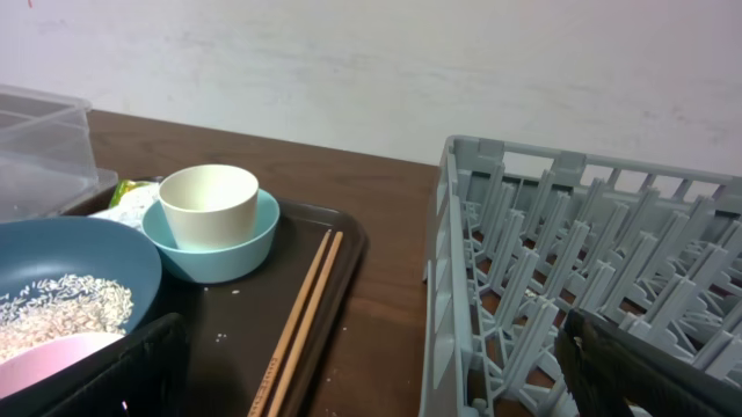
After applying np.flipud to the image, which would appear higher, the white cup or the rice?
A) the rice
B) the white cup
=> A) the rice
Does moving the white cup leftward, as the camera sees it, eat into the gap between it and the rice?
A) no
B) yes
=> B) yes
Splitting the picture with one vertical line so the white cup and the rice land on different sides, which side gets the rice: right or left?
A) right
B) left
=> B) left
